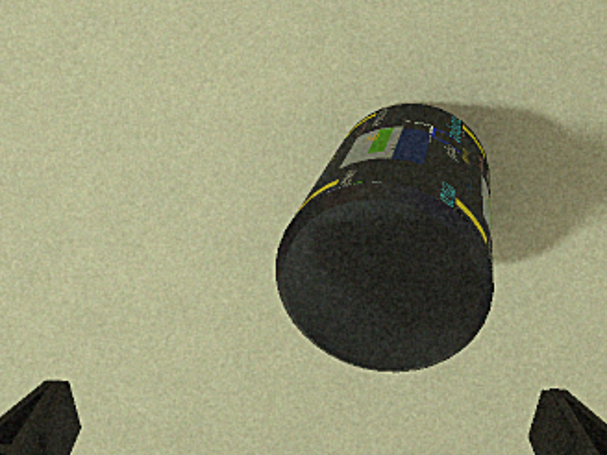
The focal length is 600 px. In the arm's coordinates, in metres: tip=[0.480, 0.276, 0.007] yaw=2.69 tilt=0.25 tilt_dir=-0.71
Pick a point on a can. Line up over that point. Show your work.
Can: at (393, 243)
Going straight down, the gripper lands at: (362, 245)
Error right in the picture ≈ 0.010 m
Error up in the picture ≈ 0.003 m
Picture right, in the arm's axes = (cos(yaw), sin(yaw)) = (cos(2.69), sin(2.69)) = (-0.900, 0.436)
Picture up, in the arm's axes = (-sin(yaw), cos(yaw)) = (-0.436, -0.900)
Move = error right · picture right + error up · picture up = 0.010 · (-0.900, 0.436) + 0.003 · (-0.436, -0.900) = (-0.010, 0.002) m
Target = tip + move = (0.480, 0.276) + (-0.010, 0.002) = (0.470, 0.278) m
Distance to move = √((-0.010)² + 0.002²) = 0.010 m
Lined up to begin with (within 0.02 m)? 0.010 < 0.02, so yes
